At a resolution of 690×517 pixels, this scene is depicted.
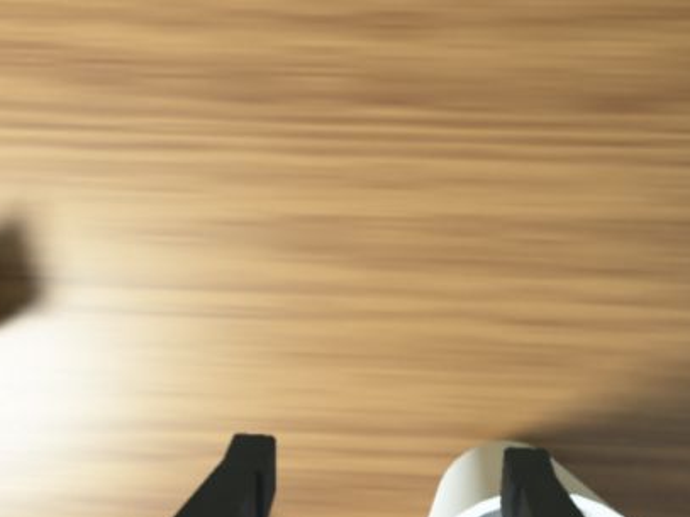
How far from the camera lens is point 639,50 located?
11.28 inches

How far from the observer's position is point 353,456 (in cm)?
30.9

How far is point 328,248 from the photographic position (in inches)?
11.98

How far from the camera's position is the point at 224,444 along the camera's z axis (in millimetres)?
314

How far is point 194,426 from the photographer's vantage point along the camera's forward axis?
315mm

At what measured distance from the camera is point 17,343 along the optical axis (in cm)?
32.0

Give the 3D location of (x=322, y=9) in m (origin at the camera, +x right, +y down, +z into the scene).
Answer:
(-0.009, -0.103, 0.298)

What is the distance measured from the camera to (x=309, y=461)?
0.311m

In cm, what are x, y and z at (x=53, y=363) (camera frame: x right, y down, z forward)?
(-12.2, 4.4, 31.9)

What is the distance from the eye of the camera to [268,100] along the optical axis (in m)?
0.303

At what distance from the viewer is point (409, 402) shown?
30.5cm
